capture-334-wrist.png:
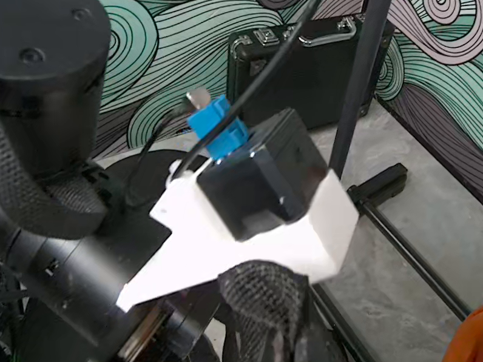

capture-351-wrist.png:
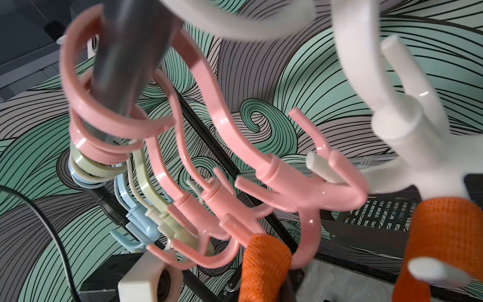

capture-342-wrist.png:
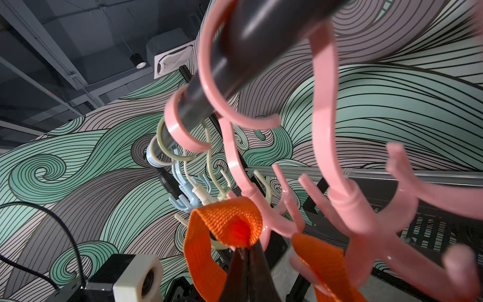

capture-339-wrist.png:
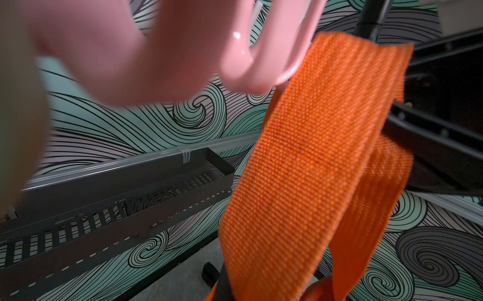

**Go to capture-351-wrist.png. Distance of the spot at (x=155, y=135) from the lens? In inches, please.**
about 3.6 inches

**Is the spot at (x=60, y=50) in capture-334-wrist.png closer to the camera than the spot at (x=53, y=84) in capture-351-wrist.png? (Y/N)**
Y

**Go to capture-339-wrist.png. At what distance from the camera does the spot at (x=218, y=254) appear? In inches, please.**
about 24.2 inches

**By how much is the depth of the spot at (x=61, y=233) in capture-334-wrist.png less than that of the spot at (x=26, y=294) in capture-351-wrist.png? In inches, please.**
17.8 inches

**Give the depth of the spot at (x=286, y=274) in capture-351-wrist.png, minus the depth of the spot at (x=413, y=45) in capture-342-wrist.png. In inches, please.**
-6.3 inches

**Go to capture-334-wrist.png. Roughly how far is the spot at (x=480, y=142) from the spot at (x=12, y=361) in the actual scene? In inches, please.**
about 30.3 inches

